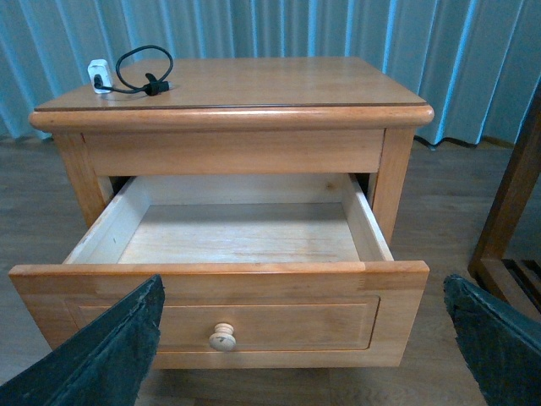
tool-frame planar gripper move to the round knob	left: 5.3 cm / down: 18.9 cm
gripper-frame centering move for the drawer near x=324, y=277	right: 3.7 cm / down: 12.9 cm
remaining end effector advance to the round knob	12.8 cm
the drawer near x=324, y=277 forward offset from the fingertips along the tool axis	14.6 cm
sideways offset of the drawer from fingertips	right: 3.7 cm
